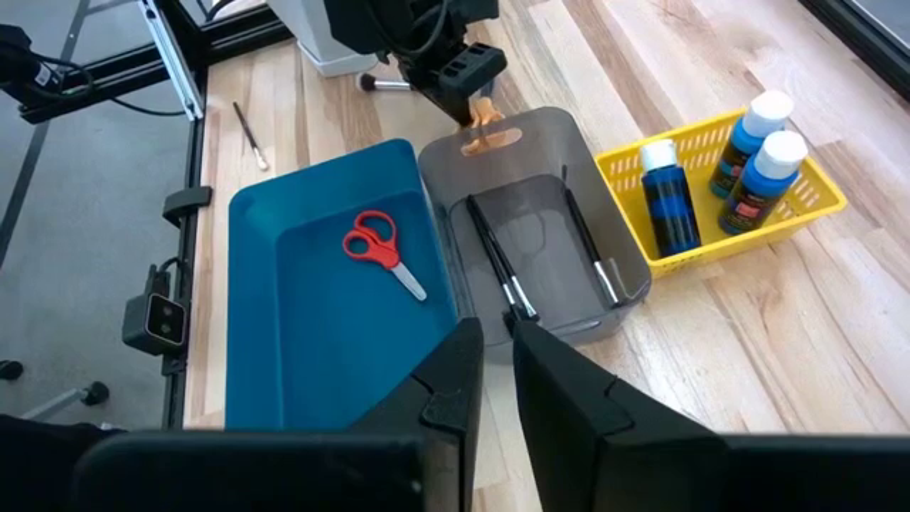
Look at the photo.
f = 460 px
Check whether the blue tray at (333, 333) lies right of the TCP. (Y/N)
Answer:
N
The blue tray at (333, 333) — how far ahead of the fingertips along the approach axis?
Answer:
28cm
